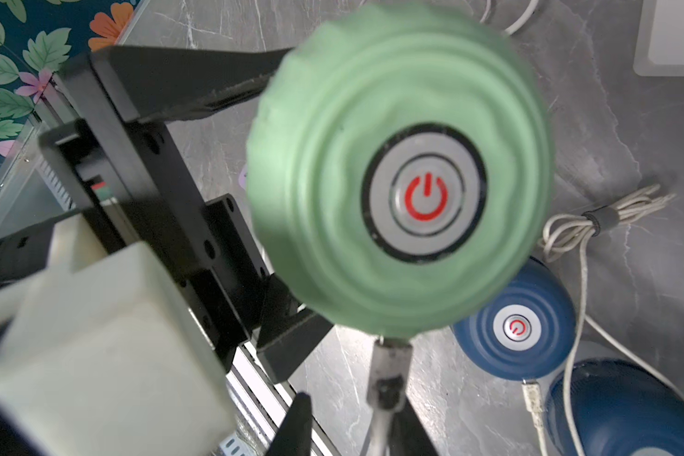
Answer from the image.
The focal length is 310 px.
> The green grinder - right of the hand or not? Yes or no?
Yes.
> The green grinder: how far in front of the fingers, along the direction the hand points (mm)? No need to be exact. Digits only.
7
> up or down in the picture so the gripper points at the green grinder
up
